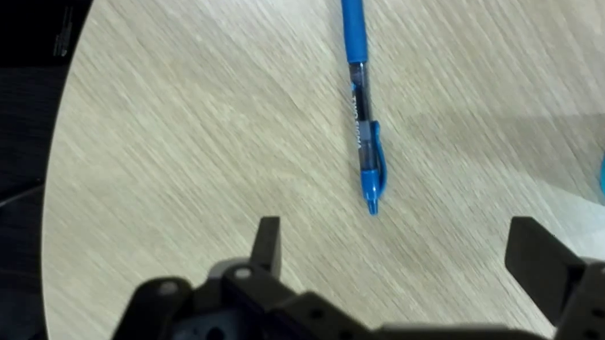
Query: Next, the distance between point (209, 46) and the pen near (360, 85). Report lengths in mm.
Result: 84 mm
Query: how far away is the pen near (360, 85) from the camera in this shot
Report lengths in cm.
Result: Roughly 22.5 cm from the viewpoint.
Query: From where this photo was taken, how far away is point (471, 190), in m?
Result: It's roughly 0.239 m from the lens.
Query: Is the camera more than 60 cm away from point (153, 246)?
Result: no
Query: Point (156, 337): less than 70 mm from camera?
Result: no
